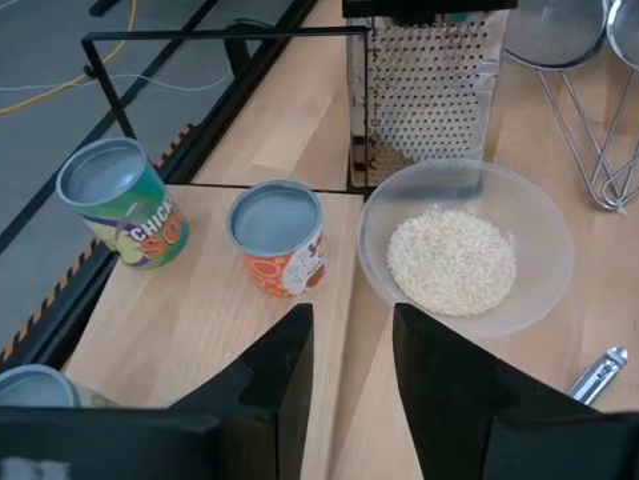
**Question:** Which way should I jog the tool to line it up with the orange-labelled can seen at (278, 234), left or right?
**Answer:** left

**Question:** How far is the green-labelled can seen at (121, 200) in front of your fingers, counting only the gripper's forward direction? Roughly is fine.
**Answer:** approximately 18 cm

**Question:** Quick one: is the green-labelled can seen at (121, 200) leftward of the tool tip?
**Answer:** yes

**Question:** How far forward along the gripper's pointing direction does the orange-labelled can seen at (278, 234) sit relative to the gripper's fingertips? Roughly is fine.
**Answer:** approximately 18 cm

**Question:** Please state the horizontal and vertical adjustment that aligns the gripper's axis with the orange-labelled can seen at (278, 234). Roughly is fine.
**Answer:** left: 3 cm and down: 4 cm

